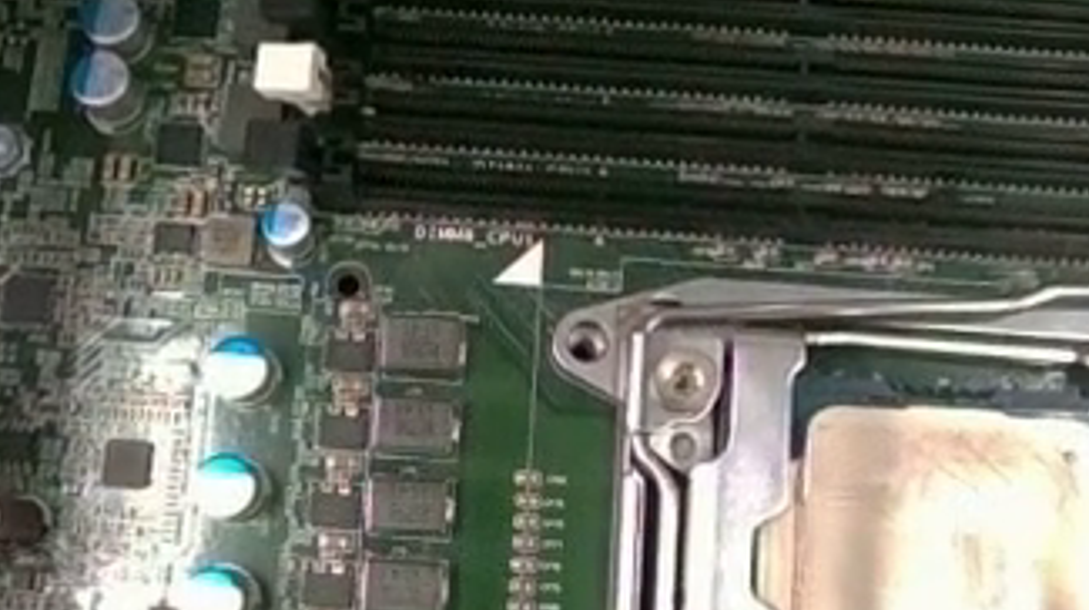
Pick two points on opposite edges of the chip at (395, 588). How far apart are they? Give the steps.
Actual size ≈ 1.1 cm
Edges: (360, 588), (447, 588)
Apparent size = 447 - 360 = 87 px
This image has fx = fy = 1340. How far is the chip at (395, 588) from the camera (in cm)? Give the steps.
Depth = focal length · actual size / apparent size = 1340 · 1.1 / 87 = 16.9 cm
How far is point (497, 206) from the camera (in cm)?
18.0
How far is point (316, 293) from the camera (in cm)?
17.9
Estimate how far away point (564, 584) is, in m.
0.170
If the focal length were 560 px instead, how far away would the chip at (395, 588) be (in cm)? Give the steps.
Depth = focal length · actual size / apparent size = 560 · 1.1 / 87 = 7.1 cm
